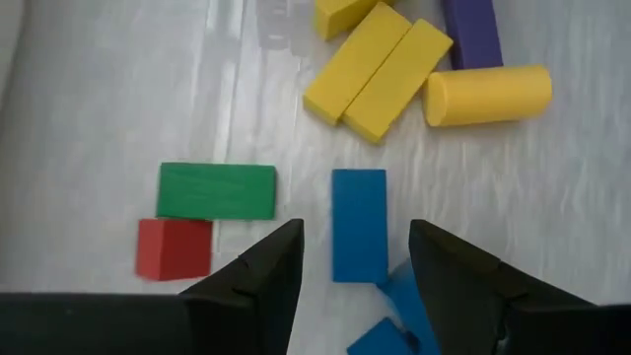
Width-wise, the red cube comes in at 38 mm.
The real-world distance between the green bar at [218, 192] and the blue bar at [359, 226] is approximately 76 mm.
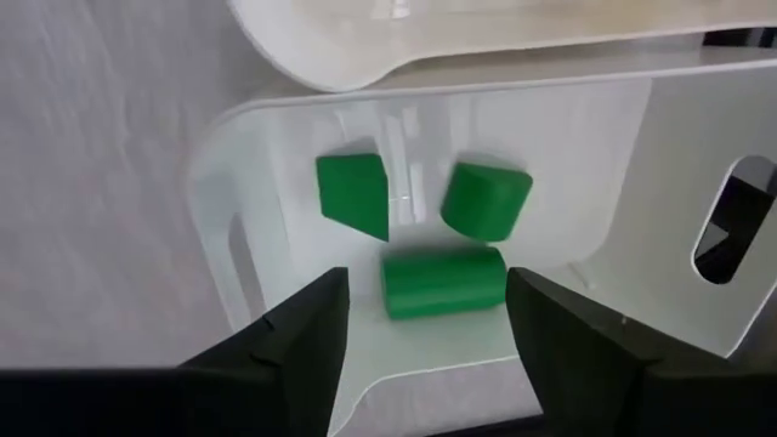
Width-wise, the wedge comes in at 32 mm.
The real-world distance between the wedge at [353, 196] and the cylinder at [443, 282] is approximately 65 mm.
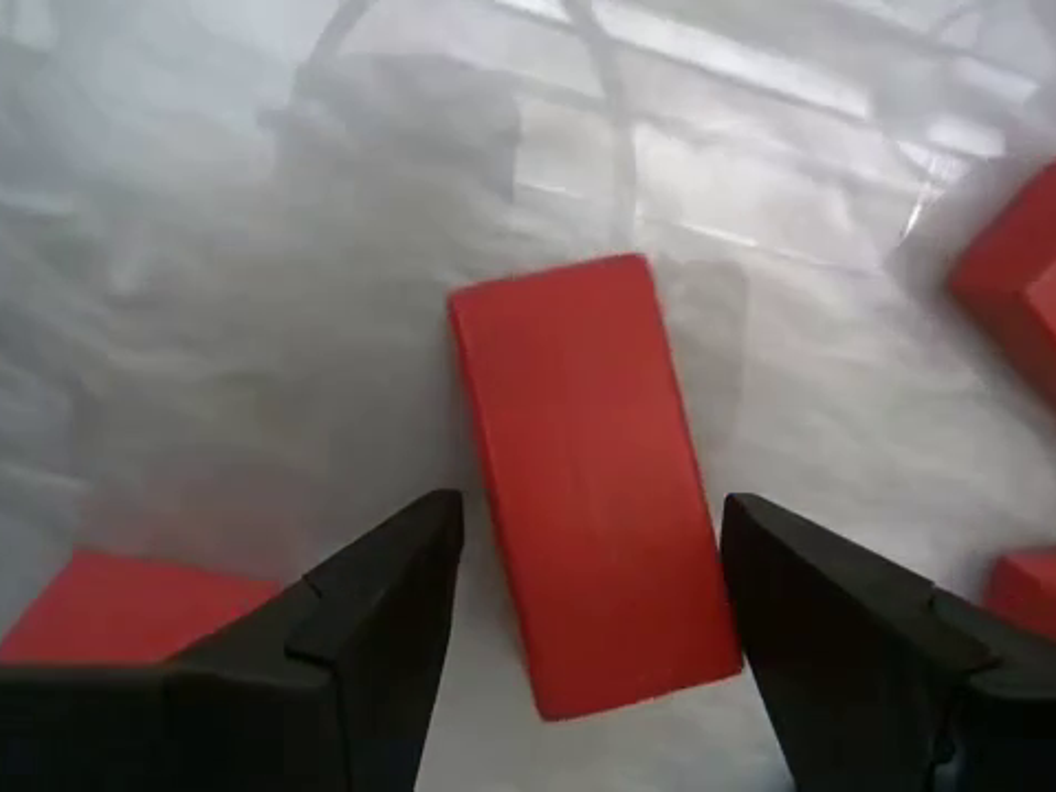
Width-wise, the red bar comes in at 29 mm.
